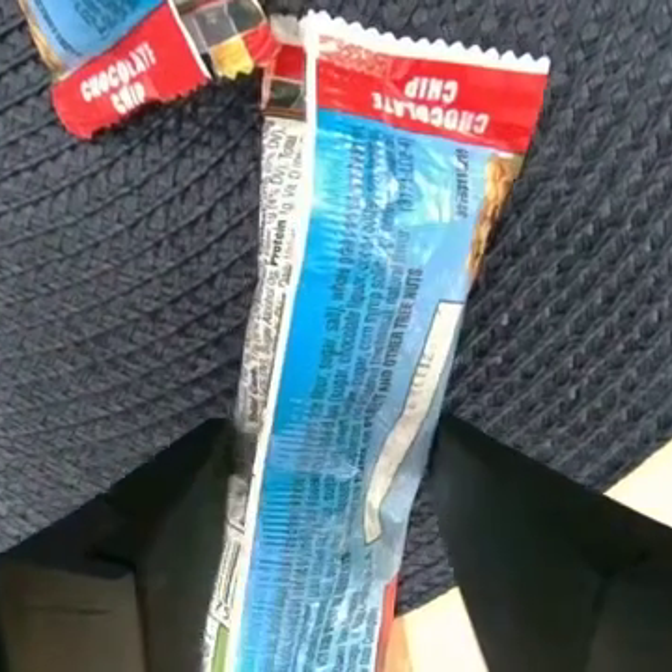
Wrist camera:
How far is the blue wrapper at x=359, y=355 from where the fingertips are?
I estimate 2.6 cm.

